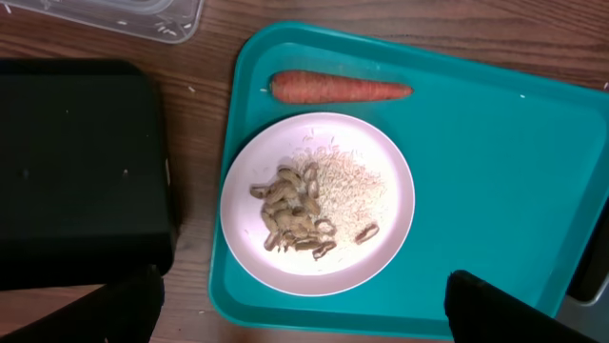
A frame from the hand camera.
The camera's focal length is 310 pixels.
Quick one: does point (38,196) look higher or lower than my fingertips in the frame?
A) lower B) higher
B)
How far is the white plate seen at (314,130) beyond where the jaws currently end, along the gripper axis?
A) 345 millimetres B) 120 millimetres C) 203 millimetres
C)
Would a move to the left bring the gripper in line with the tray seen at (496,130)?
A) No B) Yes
A)
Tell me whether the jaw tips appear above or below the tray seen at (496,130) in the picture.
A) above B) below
B)
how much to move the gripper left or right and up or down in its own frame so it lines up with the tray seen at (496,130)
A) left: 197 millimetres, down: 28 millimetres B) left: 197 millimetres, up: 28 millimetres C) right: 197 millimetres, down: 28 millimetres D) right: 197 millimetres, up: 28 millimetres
C)
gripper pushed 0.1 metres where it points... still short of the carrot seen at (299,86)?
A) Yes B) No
A)
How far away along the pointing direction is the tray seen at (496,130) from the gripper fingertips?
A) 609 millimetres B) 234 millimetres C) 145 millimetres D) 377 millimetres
B)
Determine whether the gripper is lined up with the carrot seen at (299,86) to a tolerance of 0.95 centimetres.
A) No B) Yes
A)
